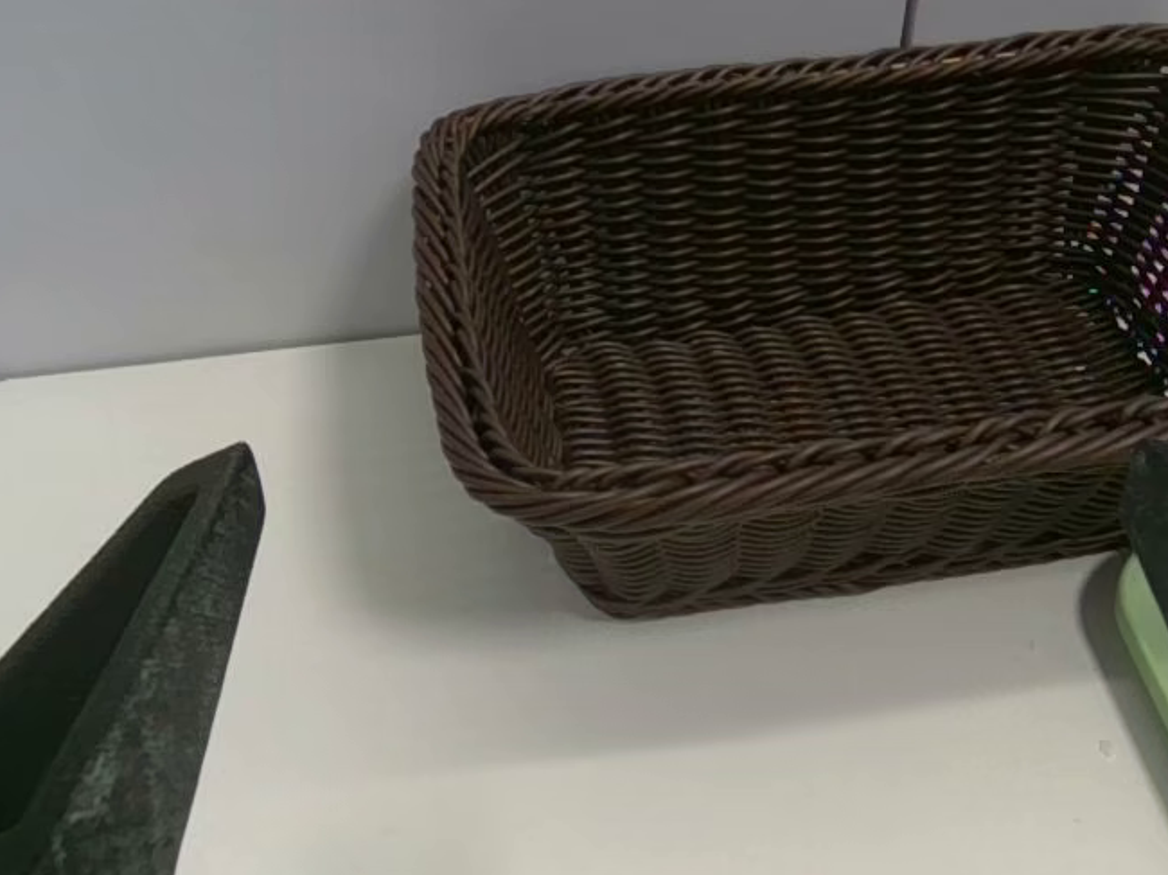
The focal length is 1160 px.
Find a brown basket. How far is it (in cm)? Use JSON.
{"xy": [940, 457], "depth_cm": 29.6}
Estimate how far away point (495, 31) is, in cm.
40.4
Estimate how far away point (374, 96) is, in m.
0.418
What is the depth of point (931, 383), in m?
0.443
